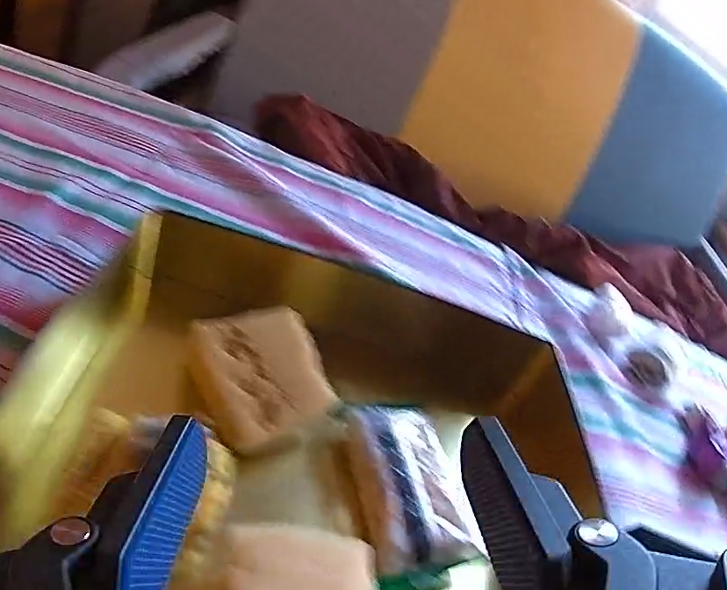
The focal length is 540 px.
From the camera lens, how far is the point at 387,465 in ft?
0.842

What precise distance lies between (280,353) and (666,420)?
0.381 m

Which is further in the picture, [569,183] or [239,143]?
[569,183]

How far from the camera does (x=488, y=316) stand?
1.121 ft

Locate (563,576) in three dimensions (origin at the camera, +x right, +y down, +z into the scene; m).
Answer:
(0.032, 0.044, 0.072)

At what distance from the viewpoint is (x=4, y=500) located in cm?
18.2

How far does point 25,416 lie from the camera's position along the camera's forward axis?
194 millimetres

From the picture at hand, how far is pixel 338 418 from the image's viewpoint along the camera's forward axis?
11.88 inches

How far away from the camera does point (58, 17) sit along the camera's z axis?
3.340 ft

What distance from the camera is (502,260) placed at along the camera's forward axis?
538 millimetres

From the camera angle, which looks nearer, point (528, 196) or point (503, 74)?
point (503, 74)

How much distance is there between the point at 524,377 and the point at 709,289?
0.726 meters

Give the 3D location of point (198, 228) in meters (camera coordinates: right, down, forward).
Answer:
(-0.099, -0.040, 0.312)

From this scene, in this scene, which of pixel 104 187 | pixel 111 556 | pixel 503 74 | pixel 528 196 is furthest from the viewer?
pixel 528 196

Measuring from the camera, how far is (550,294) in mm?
516

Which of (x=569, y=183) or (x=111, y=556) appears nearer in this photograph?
(x=111, y=556)

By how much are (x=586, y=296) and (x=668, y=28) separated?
42.89 inches

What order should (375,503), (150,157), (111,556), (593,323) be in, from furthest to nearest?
(593,323)
(150,157)
(375,503)
(111,556)

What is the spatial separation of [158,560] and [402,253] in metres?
0.400

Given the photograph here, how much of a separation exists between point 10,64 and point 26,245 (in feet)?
1.081

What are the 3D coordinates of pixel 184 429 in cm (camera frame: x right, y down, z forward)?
(-3.8, 2.9, 10.8)

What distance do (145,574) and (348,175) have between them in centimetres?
54.4

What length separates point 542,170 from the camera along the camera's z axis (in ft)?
3.383
